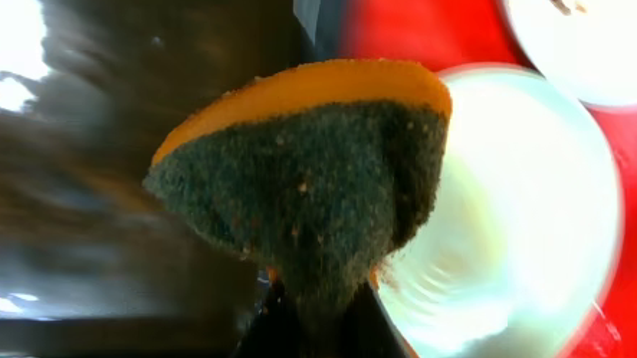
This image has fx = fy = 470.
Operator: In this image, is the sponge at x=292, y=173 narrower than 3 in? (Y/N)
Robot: Y.
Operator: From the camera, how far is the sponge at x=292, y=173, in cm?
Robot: ~7.7 cm.
